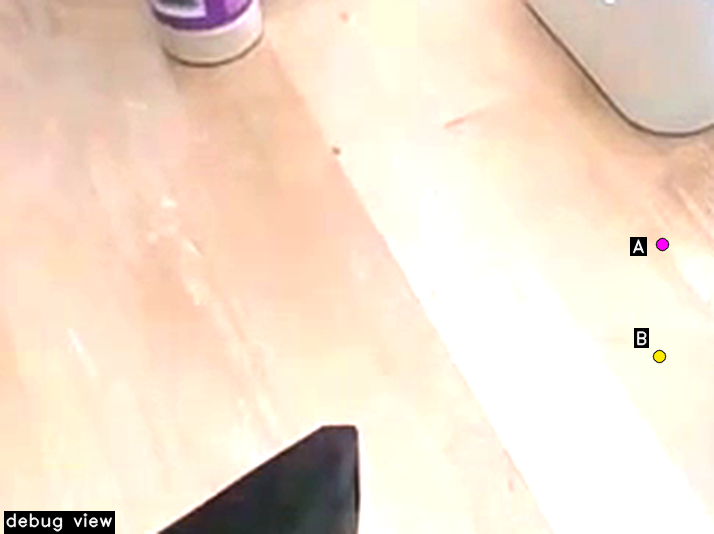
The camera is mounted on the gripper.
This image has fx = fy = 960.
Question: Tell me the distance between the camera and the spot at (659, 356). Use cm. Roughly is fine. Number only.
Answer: 33

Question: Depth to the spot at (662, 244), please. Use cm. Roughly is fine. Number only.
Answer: 36

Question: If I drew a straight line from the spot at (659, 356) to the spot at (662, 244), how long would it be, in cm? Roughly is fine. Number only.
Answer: 5

